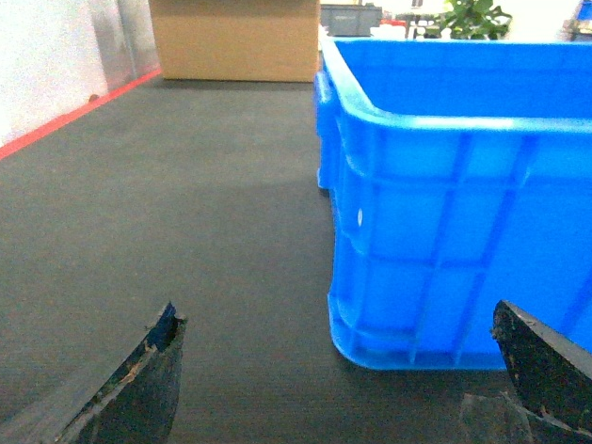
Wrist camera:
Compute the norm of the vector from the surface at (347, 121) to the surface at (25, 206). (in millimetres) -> I'd say 430 millimetres.
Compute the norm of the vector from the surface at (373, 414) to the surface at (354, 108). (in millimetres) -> I'd say 179 millimetres.
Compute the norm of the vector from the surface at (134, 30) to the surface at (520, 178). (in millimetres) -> I'd say 1262 millimetres.
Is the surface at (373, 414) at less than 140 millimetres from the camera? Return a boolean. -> False
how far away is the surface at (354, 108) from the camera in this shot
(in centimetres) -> It's roughly 17.2 centimetres from the lens.
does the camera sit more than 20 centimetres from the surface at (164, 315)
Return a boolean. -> False
